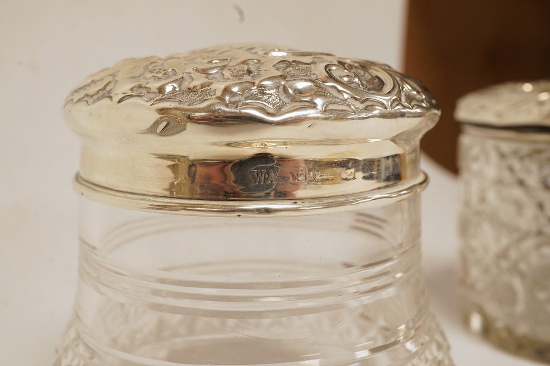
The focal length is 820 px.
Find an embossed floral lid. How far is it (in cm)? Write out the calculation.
Position in the image: (249, 131)
Endpoints: (75, 131), (436, 120)
Size in pixels = √((436 - 75)² + (131 - 120)²) = 361 px
Real size ≈ 7.9 cm
Depth = focal length · real size / size in pixels = 820 · 7.9 / 361 = 17.9 cm
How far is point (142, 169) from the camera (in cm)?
18.2
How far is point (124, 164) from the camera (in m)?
0.185
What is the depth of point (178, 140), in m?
0.176
